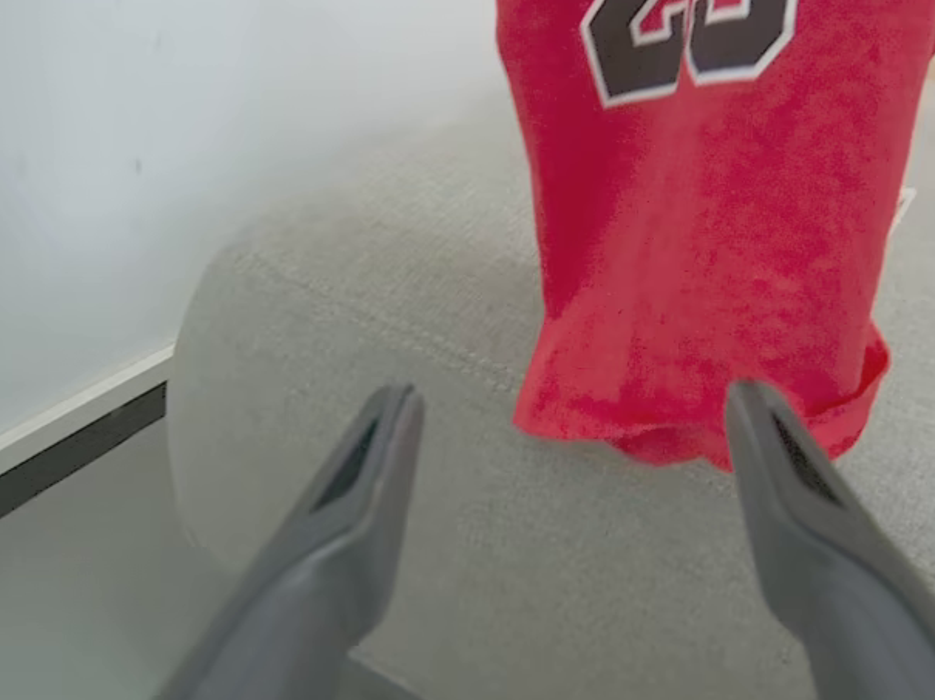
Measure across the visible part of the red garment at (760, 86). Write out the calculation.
Physical span ≈ 13.6 cm
Edge pixels: (500, 16), (912, 127)
Apparent span = √((912 − 500)² + (127 − 16)²) = 427 px
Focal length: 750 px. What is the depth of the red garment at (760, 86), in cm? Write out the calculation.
Depth = focal length × physical span ÷ apparent span = 750 × 13.6 ÷ 427 = 23.9 cm
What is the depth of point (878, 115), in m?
0.206
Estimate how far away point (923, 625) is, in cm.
6.7
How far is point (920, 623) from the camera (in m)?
0.068
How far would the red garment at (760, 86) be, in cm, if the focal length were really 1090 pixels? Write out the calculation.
Depth = focal length × physical span ÷ apparent span = 1090 × 13.6 ÷ 427 = 34.7 cm
